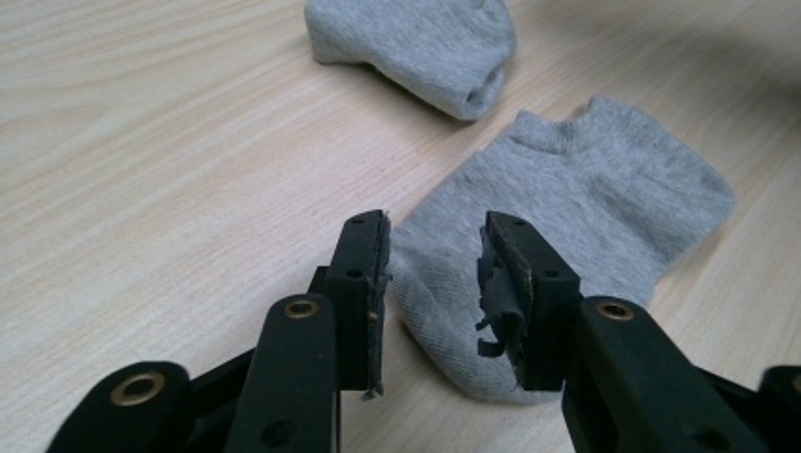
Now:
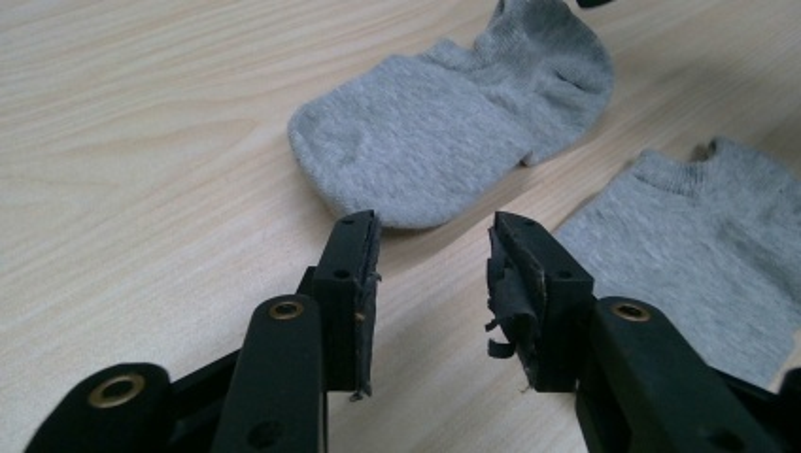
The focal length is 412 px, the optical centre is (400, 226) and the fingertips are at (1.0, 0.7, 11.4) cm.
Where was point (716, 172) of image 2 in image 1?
[588, 129]
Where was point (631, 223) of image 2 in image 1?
[501, 186]
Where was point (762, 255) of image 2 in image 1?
[627, 208]
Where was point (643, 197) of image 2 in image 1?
[518, 159]
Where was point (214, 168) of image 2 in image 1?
[51, 159]
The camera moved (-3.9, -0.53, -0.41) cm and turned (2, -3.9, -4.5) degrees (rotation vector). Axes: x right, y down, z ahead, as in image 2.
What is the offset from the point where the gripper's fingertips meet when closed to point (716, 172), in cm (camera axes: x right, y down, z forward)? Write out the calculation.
Same point in image 1: (588, 129)
Lens distortion: small
Without the rotation = (588, 129) rotated by (-2, 3.9, 4.5) degrees = (628, 157)
Parallax in x = 628 - 716 = -88 px
Pixels from centre = 628 - 400 = 228 px
Depth = (focal length * move right - pixels from centre * move ahead) / parallax = (412 * (-3.9) - 228 * (-0.41)) / (-88) = (-1606.8 - (-93.48)) / (-88) = -1513.32 / (-88) = 17.2 cm
Right of the camera ~ 13.4 cm
Down from the camera ~ -2.3 cm
From the fingertips = (right, down, depth) - fingertips = (13.4, -2.3, 17.2) - (1.0, 0.7, 11.4) = (12.4, -3.0, 5.8) cm
Between the fingers? no
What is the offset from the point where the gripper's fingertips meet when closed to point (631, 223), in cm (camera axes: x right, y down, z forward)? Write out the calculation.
Same point in image 1: (501, 186)
Lens distortion: small
Without the rotation = (501, 186) rotated by (-2, 3.9, 4.5) degrees = (533, 209)
Parallax in x = 533 - 631 = -98 px
Pixels from centre = 533 - 400 = 133 px
Depth = (focal length * move right - pixels from centre * move ahead) / parallax = (412 * (-3.9) - 133 * (-0.41)) / (-98) = (-1606.8 - (-54.53)) / (-98) = -1552.27 / (-98) = 15.8 cm
Right of the camera = (x - centre x) * depth / focal length = (631 - 400) * 15.8 / 412 = 8.9 cm
Down from the camera = (y - centre y) * depth / focal length = (223 - 226) * 15.8 / 412 = -0.1 cm
From the fingertips = (right, down, depth) - fingertips = (8.9, -0.1, 15.8) - (1.0, 0.7, 11.4) = (7.9, -0.8, 4.4) cm
Between the fingers? no
